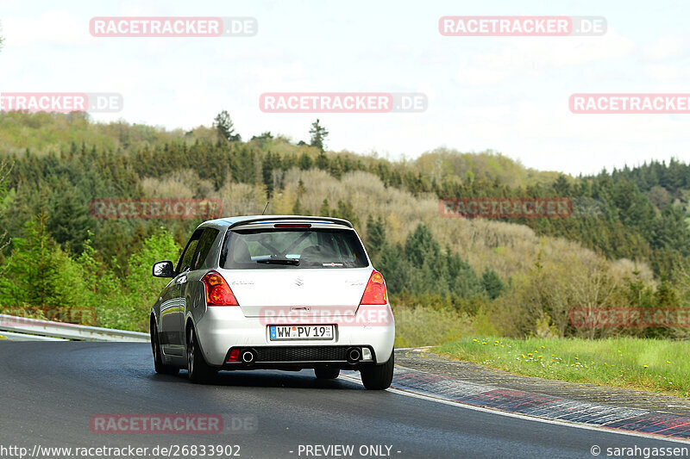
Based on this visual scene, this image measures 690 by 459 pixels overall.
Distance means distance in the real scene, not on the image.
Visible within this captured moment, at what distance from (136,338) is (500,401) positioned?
17898 millimetres

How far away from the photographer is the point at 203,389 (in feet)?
32.0

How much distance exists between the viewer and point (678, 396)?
9.52m

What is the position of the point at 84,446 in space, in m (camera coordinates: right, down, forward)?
(-1.80, 1.51, 6.39)

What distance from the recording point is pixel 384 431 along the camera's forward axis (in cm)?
732

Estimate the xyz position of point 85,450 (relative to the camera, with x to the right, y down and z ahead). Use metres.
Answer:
(-1.75, 1.50, 6.23)

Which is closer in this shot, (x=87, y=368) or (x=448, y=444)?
(x=448, y=444)

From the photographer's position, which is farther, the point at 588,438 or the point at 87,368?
the point at 87,368

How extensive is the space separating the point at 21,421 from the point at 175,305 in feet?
12.4

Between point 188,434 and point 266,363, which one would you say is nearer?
point 188,434

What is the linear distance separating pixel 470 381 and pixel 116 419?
4.48 meters

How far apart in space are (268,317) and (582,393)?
132 inches

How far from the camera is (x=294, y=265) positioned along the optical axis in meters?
9.89

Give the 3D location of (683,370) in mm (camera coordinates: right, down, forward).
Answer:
(3991, 1667, 10852)

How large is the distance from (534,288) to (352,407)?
2223 inches

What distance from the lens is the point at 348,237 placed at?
1037cm

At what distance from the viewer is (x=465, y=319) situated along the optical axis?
78.9 m

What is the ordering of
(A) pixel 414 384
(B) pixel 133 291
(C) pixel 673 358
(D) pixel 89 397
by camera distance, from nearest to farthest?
(D) pixel 89 397, (A) pixel 414 384, (C) pixel 673 358, (B) pixel 133 291

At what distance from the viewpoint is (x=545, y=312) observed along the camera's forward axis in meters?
62.6

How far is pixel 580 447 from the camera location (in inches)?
267

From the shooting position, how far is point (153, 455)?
6148 mm

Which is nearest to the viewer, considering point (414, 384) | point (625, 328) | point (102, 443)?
point (102, 443)

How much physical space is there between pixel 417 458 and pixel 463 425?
5.19 ft
